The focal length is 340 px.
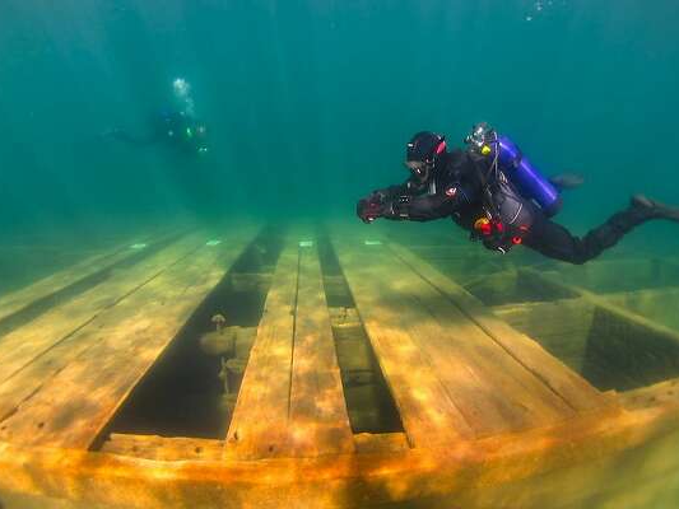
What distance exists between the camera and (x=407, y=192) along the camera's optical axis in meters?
4.12

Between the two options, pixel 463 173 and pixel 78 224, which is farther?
pixel 78 224

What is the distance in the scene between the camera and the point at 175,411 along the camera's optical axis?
4071mm

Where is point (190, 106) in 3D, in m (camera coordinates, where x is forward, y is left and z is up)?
(44.60, 19.64, 19.50)

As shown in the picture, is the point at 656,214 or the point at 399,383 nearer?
the point at 399,383

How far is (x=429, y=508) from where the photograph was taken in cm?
211

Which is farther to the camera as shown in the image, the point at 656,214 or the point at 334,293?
the point at 334,293

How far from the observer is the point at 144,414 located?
3726 millimetres

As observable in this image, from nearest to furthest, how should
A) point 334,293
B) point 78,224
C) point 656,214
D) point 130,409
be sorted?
point 130,409, point 656,214, point 334,293, point 78,224

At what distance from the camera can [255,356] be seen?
119 inches

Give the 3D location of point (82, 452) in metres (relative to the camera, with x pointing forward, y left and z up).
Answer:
(1.98, 1.52, -1.17)

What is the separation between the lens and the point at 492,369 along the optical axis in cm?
285

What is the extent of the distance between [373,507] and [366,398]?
73.1 inches

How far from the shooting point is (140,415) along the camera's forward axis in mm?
3708

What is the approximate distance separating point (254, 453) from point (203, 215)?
24039 mm

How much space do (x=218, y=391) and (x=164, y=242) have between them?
618cm

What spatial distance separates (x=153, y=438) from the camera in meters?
2.15

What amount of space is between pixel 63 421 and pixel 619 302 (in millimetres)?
6832

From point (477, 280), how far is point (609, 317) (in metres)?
2.22

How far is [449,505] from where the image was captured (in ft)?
7.06

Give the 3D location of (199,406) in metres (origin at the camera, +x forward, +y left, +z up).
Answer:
(4.30, 1.78, -1.93)

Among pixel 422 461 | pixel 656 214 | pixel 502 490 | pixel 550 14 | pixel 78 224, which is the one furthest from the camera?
pixel 550 14

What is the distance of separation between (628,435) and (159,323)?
424cm
